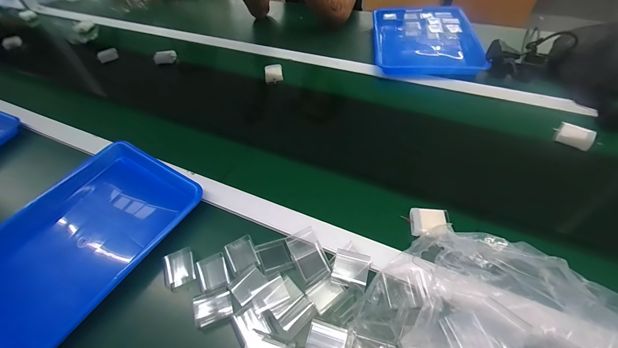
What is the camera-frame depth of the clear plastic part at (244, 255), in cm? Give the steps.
Edges: (235, 240), (246, 269)
Real size across the line of sight ~ 4.4 cm
Apparent size = sqrt((246 - 235)**2 + (269 - 240)**2) = 31 px
Focal length ~ 280 px
Distance from the camera = focal length * real size / apparent size = 280 * 4.4 / 31 = 39.7 cm
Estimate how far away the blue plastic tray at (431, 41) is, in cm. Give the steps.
Edges: (373, 49), (483, 49)
Real size across the line of sight ~ 28.8 cm
Apparent size = 483 - 373 = 110 px
Distance from the camera = focal length * real size / apparent size = 280 * 28.8 / 110 = 73.3 cm
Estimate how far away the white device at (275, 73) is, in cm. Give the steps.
Edges: (273, 64), (273, 83)
Real size across the line of sight ~ 4.7 cm
Apparent size = 83 - 64 = 19 px
Distance from the camera = focal length * real size / apparent size = 280 * 4.7 / 19 = 69.3 cm
